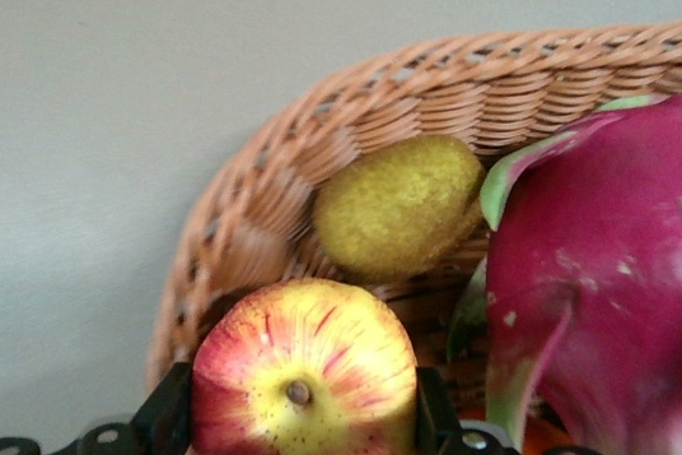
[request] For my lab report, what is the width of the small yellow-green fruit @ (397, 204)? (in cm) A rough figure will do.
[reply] 6
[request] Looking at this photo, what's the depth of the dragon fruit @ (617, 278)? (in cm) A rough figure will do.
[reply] 14
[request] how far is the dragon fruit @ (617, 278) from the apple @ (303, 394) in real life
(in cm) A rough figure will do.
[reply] 10
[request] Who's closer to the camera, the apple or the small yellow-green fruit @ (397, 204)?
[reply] apple
